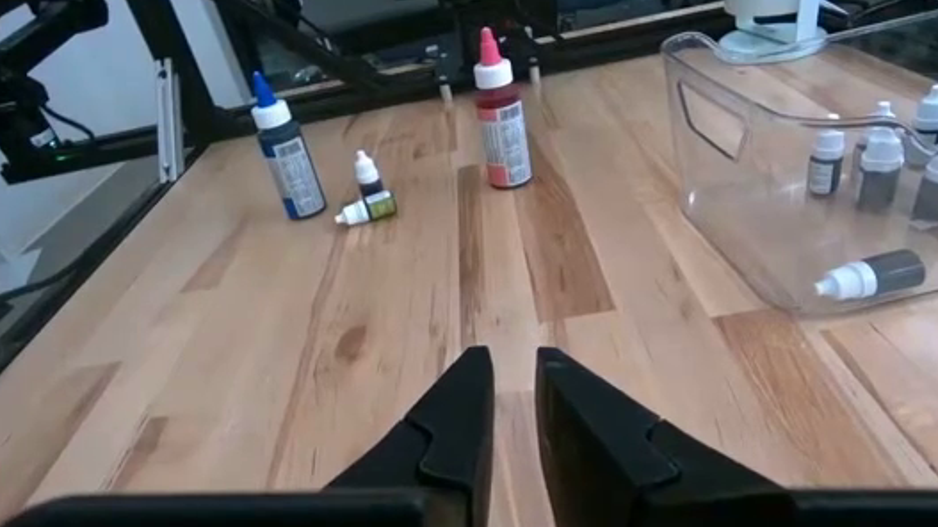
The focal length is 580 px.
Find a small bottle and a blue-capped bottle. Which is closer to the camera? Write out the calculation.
Small bottle: pixel (883, 275), depth ≈ 27.5 cm
Blue-capped bottle: pixel (278, 129), depth ≈ 45.5 cm
Compare the depths: 27.5 < 45.5
Closer to the camera: small bottle
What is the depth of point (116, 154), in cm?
75.3
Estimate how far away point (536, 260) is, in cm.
37.3
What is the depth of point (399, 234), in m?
0.439
